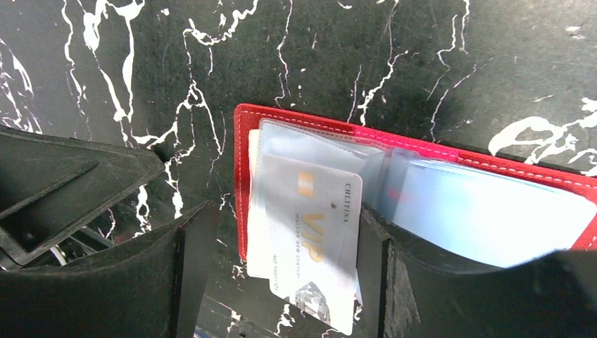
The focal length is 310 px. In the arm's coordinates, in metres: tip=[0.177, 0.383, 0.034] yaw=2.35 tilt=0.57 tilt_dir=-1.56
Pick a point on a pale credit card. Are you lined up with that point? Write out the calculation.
Pale credit card: at (312, 191)
Going straight down, the gripper lands at: (282, 208)
Offset right in the picture ≈ 0.018 m
Offset up in the picture ≈ 0.018 m
Picture right, in the arm's axes = (cos(yaw), sin(yaw)) = (cos(2.35), sin(2.35)) = (-0.703, 0.711)
Picture up, in the arm's axes = (-sin(yaw), cos(yaw)) = (-0.711, -0.703)
Move = offset right * picture right + offset up * picture up = 0.018 * (-0.703, 0.711) + 0.018 * (-0.711, -0.703) = (-0.025, 0.000) m
Goal = tip + move = (0.177, 0.383) + (-0.025, 0.000) = (0.152, 0.383) m
Distance to move = sqrt((-0.025)^2 + 0.000^2) = 0.025 m
Lined up (within 0.02 m)? 0.025 >= 0.02, so no
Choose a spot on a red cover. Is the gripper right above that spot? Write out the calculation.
Red cover: at (249, 113)
Going straight down, the gripper lands at: (282, 208)
Offset right in the picture ≈ -0.025 m
Offset up in the picture ≈ 0.040 m
Picture right, in the arm's axes = (cos(yaw), sin(yaw)) = (cos(2.35), sin(2.35)) = (-0.703, 0.711)
Picture up, in the arm's axes = (-sin(yaw), cos(yaw)) = (-0.711, -0.703)
Move = offset right * picture right + offset up * picture up = -0.025 * (-0.703, 0.711) + 0.040 * (-0.711, -0.703) = (-0.011, -0.046) m
Goal = tip + move = (0.177, 0.383) + (-0.011, -0.046) = (0.166, 0.337) m
Distance to move = sqrt((-0.011)^2 + (-0.046)^2) = 0.047 m
Lined up (within 0.02 m)? 0.047 >= 0.02, so no
